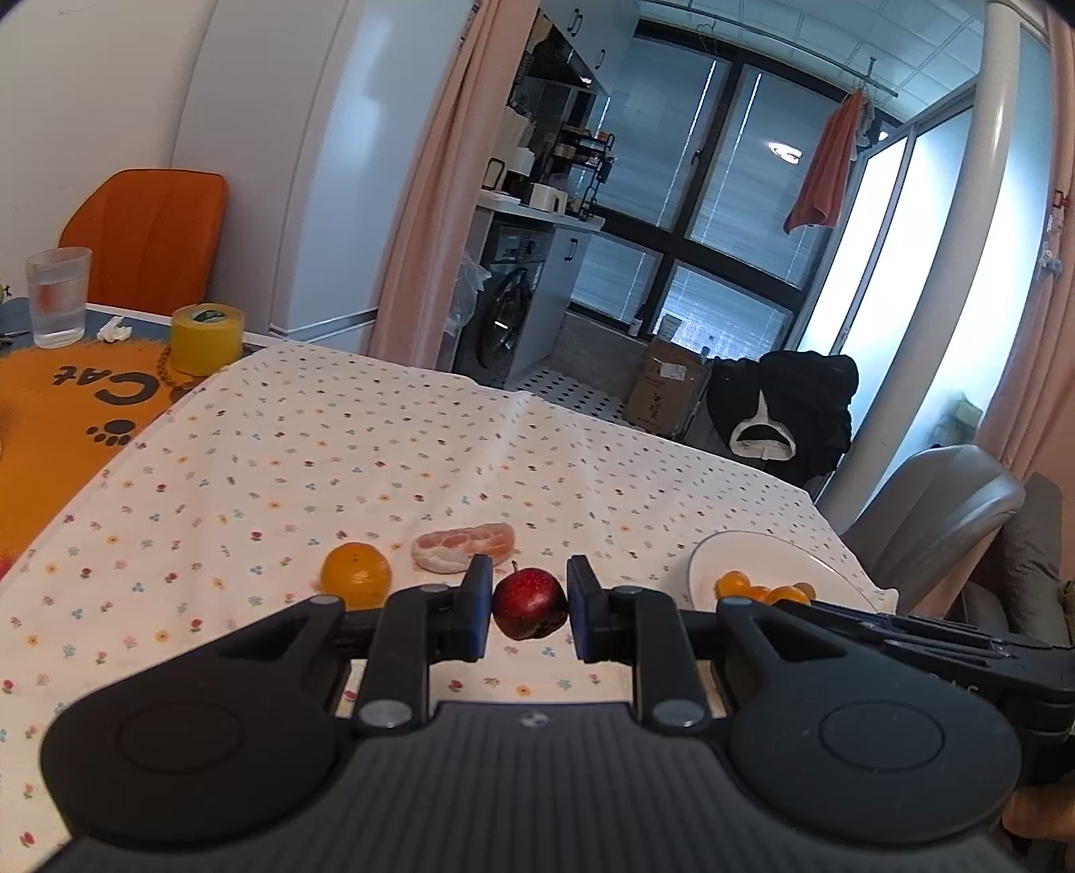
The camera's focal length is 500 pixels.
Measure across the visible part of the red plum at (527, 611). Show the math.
True span ≈ 2.2 cm
Endpoints: (519, 641), (540, 568)
Span in pixels = √((540 − 519)² + (641 − 568)²) = 76 px
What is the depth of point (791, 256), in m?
2.372
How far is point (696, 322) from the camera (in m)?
2.733
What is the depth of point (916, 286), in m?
1.111
